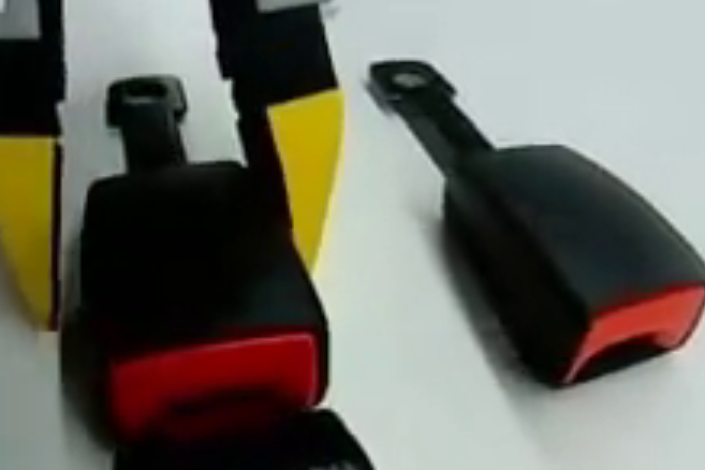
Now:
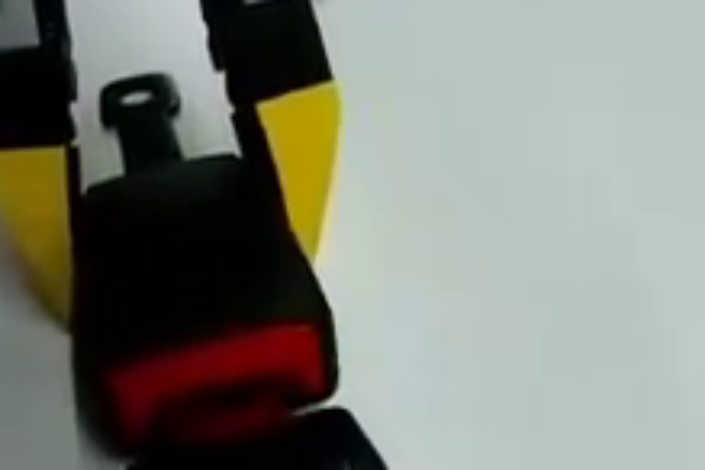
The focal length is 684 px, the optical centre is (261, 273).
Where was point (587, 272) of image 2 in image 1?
out of view
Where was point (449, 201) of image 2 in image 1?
hidden
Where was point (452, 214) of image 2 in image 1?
hidden
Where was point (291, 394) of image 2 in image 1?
moved
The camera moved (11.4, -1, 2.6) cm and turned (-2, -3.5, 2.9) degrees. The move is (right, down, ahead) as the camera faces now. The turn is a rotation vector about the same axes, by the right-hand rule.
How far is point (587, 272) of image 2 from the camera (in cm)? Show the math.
Match in image 1: out of view, so can't triangulate
Estimated depth: about 18.3 cm
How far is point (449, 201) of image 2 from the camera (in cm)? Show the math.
Match in image 1: hidden, so can't triangulate
Estimated depth: about 20.5 cm
